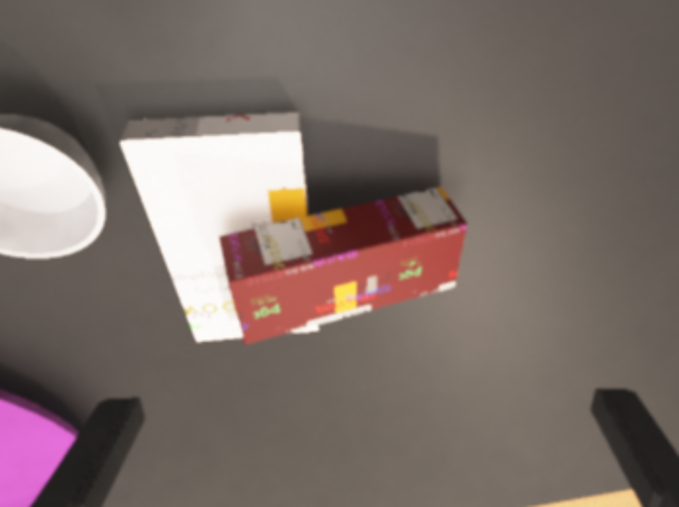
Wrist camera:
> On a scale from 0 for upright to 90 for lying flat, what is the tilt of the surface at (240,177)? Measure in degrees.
90
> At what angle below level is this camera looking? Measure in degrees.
43
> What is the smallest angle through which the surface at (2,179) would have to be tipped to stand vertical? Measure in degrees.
90
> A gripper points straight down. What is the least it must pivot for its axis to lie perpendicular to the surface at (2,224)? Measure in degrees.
68
